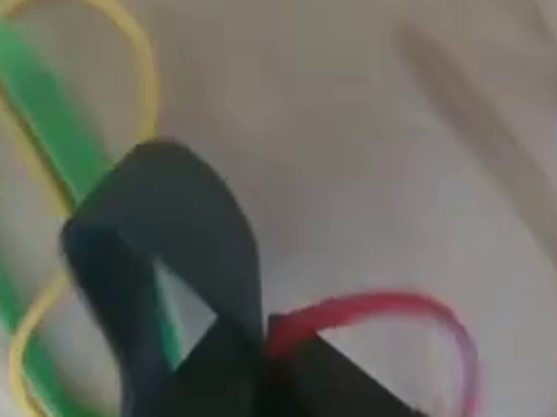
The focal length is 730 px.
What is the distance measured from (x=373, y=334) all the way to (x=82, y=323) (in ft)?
0.164

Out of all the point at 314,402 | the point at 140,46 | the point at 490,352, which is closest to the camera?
the point at 314,402

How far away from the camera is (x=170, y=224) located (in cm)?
10.1

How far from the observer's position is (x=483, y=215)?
120 millimetres

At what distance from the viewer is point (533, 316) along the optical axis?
0.131m

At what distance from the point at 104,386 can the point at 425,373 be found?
2.25 inches

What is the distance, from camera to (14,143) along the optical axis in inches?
4.11

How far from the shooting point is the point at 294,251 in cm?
12.0

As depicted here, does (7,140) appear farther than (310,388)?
Yes

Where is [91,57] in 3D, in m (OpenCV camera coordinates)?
(-0.026, -0.021, 0.100)

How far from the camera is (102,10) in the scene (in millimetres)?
98

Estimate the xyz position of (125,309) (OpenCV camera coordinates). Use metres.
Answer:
(-0.023, 0.015, 0.108)

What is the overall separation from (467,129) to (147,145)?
47 mm

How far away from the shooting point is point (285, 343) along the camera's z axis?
8.9 cm

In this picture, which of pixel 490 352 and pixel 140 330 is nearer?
pixel 140 330

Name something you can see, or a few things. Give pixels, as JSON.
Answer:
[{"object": "red band", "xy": [373, 321]}]

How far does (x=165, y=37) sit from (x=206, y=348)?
0.143 feet

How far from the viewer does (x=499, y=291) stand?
5.03 inches
